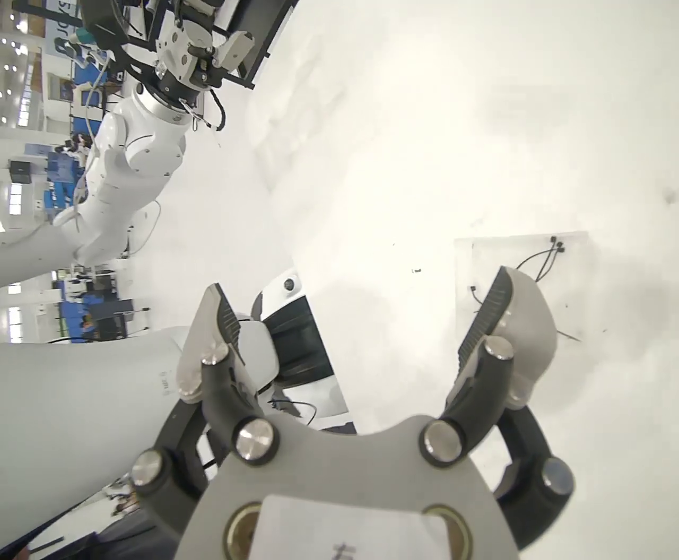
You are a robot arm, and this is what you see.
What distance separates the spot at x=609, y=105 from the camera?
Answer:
17.6 centimeters
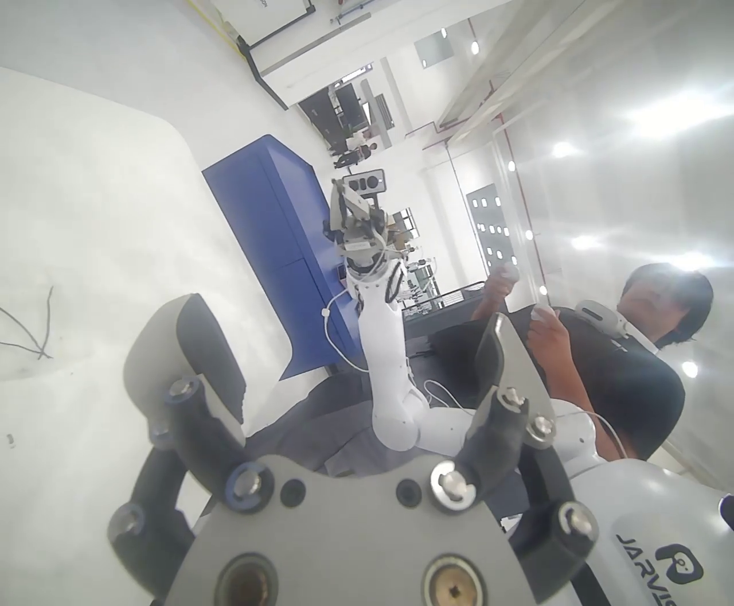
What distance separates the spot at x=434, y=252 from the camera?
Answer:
681.7 centimeters
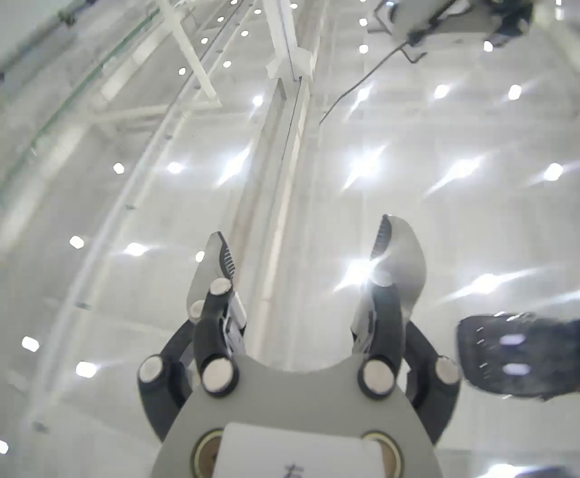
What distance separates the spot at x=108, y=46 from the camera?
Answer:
350.6 centimeters
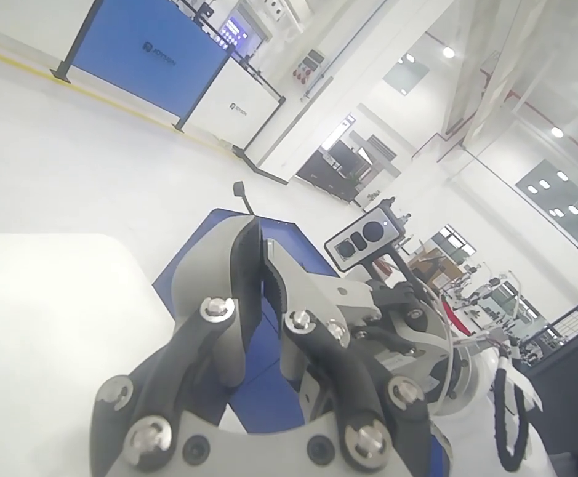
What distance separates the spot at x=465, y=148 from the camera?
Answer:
627.0 centimeters
